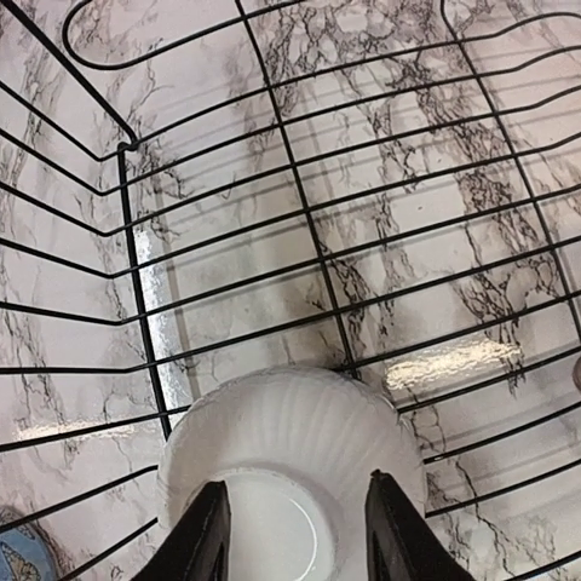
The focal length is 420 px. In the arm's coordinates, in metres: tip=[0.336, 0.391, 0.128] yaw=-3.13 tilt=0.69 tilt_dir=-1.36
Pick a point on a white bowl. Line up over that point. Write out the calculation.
White bowl: at (295, 438)
Where the gripper would land: (311, 470)
Error right in the picture ≈ -0.006 m
Error up in the picture ≈ 0.009 m
Picture right, in the arm's axes = (cos(yaw), sin(yaw)) = (cos(-3.13), sin(-3.13)) = (-1.000, -0.012)
Picture up, in the arm's axes = (-sin(yaw), cos(yaw)) = (0.012, -1.000)
Move = error right * picture right + error up * picture up = -0.006 * (-1.000, -0.012) + 0.009 * (0.012, -1.000) = (0.006, -0.009) m
Target = tip + move = (0.336, 0.391) + (0.006, -0.009) = (0.342, 0.382) m
Distance to move = sqrt(0.006^2 + (-0.009)^2) = 0.011 m
Lined up already (within 0.02 m)? 0.011 < 0.02, so yes
